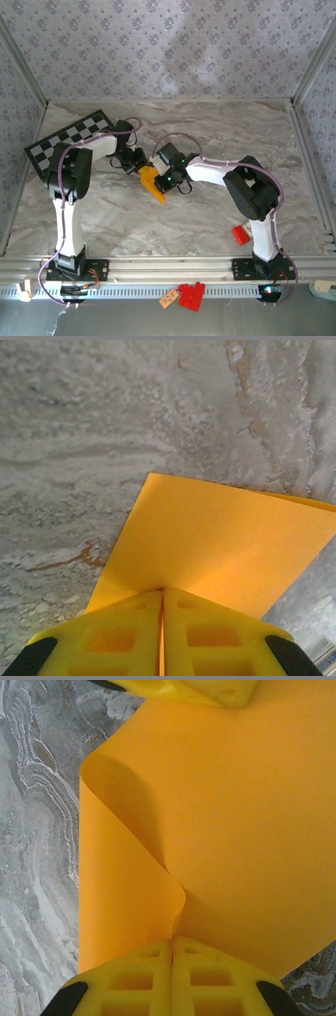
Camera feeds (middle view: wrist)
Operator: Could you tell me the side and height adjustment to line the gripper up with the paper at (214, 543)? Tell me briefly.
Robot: Just 16 mm to the right and 18 mm up.
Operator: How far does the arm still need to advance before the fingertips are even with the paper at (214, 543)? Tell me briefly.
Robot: 6 mm ahead.
